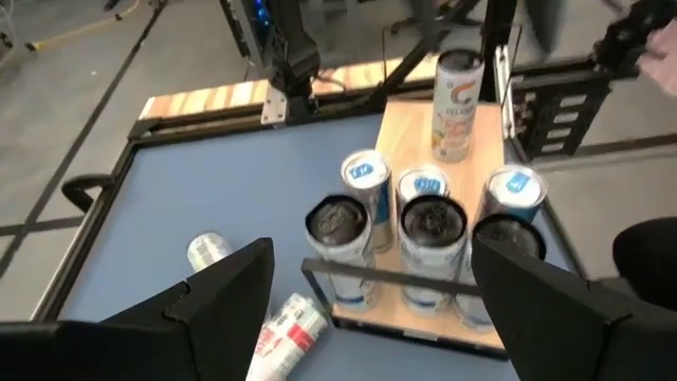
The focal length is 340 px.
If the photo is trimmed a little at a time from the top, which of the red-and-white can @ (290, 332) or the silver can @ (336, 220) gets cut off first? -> the silver can
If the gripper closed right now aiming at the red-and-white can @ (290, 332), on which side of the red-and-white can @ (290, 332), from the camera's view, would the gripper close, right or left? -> right
